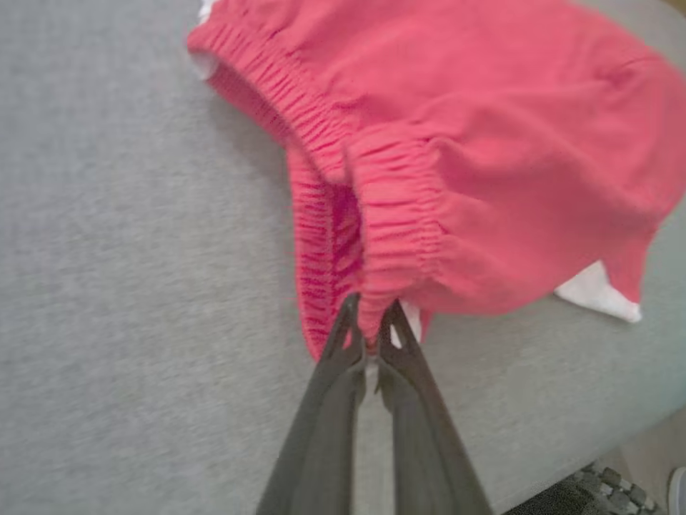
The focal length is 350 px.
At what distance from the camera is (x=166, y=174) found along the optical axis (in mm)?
158

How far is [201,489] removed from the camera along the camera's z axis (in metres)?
0.14

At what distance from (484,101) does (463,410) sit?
148 mm

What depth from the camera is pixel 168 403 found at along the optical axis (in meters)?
0.14

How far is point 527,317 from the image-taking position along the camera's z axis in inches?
7.84

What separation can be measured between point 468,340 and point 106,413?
0.543 ft

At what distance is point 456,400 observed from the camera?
17.7 cm

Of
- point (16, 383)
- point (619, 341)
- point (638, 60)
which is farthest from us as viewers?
point (619, 341)

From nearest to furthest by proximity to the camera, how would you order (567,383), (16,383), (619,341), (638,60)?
(16,383), (638,60), (567,383), (619,341)

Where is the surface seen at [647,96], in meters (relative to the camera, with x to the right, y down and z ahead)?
(0.142, -0.076, 0.151)

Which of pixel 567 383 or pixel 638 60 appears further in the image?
pixel 567 383

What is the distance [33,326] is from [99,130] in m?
0.08

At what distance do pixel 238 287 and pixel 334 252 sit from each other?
4.5 centimetres

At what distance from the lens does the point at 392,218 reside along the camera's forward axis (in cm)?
10.1

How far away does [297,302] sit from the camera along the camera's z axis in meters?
0.16

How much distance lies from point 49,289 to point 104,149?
0.202 feet

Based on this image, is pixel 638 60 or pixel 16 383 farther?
pixel 638 60

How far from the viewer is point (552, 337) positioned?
203 mm

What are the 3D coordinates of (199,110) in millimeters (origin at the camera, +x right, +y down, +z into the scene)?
(-67, -69, 171)

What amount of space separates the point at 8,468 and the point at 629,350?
1.112 ft

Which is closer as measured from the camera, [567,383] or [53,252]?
[53,252]

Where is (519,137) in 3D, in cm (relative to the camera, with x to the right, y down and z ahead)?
(6.0, -4.1, 11.6)

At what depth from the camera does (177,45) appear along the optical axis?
17.8cm
